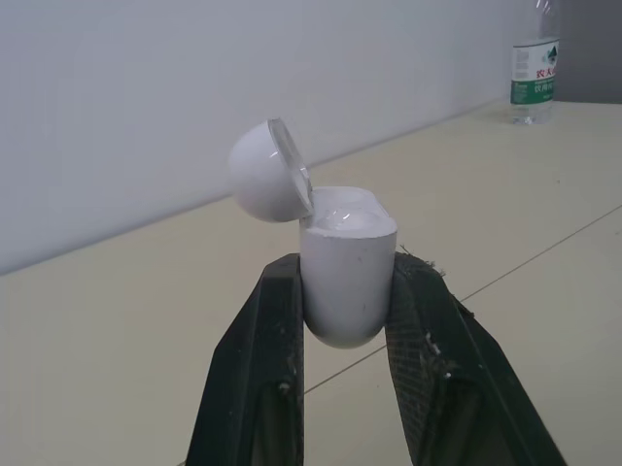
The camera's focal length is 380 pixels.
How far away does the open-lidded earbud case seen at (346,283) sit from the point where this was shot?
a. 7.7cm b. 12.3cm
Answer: a
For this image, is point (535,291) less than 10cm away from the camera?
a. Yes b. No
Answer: b
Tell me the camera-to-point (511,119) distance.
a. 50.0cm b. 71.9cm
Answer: b
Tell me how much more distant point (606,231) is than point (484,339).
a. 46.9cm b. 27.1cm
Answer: b
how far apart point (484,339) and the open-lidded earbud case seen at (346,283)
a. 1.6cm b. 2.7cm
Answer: b
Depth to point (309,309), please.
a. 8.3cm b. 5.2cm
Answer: a
